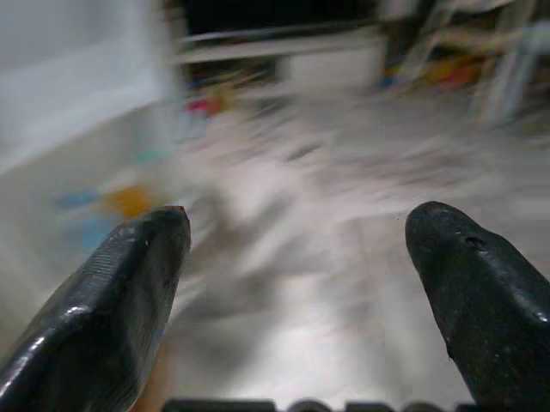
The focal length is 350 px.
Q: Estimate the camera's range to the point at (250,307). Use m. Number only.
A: 0.967
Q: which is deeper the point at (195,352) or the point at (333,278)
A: point at (333,278)
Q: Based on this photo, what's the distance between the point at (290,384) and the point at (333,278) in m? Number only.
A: 0.325
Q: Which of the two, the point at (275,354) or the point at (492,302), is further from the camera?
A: point at (275,354)
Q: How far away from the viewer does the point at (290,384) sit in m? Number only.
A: 0.816
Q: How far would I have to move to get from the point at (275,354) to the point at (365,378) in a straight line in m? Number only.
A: 0.221
